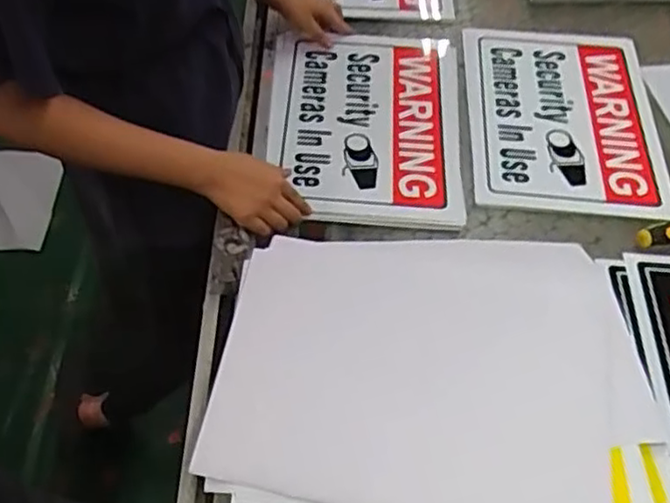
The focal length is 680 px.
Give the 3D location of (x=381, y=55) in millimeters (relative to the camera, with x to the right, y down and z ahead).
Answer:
(68, -298, 1062)

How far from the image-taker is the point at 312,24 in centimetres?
107.0

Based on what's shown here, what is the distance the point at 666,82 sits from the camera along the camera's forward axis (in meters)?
1.079

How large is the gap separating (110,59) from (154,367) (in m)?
0.815

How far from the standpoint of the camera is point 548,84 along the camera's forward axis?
3.428 ft

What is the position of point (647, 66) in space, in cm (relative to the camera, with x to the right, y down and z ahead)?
(46.8, -28.0, 109.4)

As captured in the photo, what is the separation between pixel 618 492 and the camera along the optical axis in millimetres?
615

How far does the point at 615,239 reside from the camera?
0.881m

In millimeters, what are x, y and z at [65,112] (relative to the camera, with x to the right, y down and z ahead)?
(-278, -143, 681)

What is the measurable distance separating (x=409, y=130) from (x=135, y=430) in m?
0.944

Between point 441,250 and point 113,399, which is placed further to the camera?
point 113,399

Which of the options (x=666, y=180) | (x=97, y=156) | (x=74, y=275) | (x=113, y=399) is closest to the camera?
(x=97, y=156)

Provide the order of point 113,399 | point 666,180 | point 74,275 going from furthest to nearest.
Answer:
point 74,275 → point 113,399 → point 666,180

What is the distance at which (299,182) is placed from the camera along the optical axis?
2.896 ft

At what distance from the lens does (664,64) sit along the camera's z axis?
3.606 ft

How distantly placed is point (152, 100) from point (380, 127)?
1.027 feet

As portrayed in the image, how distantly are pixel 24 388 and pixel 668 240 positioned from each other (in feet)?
4.478

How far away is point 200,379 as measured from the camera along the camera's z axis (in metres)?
0.693

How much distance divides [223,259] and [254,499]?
0.282m

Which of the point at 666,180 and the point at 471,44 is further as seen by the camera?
the point at 471,44

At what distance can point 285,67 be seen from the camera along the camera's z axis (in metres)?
1.024

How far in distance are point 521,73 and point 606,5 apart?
0.246m

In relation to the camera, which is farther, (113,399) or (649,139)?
(113,399)
